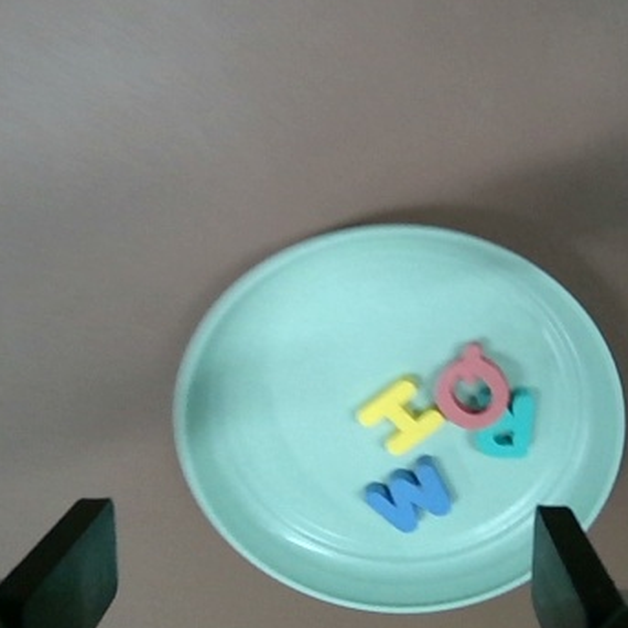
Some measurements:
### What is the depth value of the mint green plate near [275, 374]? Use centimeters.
It's 33.6cm away.

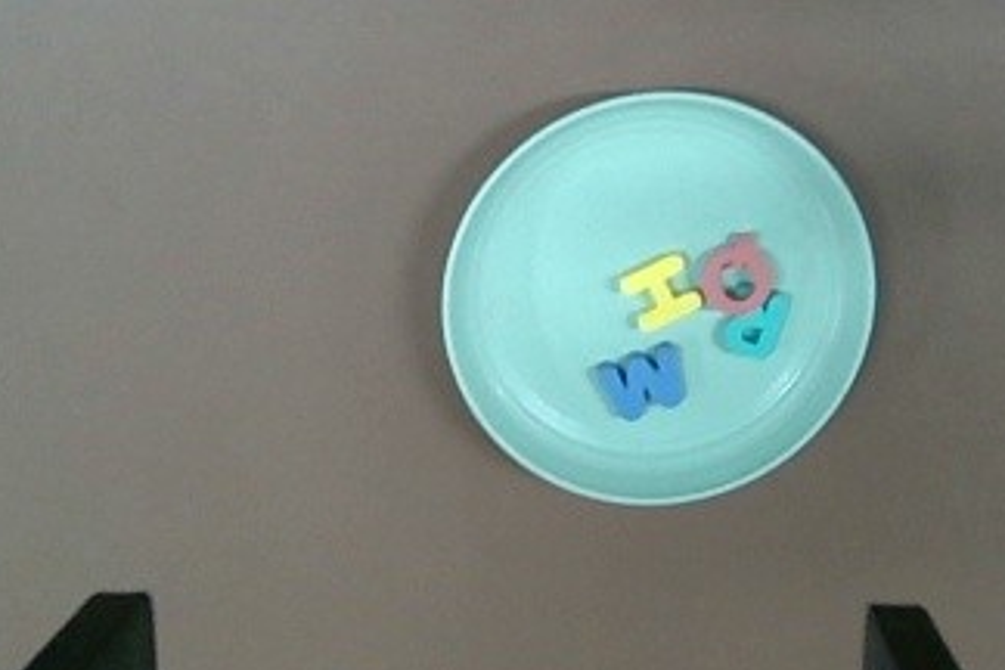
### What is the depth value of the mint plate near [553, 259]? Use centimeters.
It's 56.5cm away.

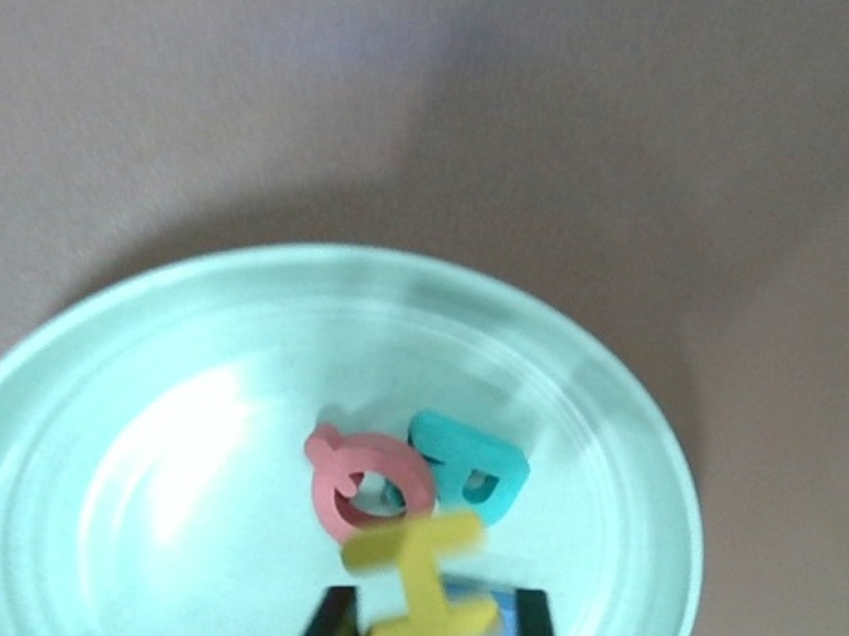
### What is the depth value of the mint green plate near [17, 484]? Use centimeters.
It's 17.5cm away.

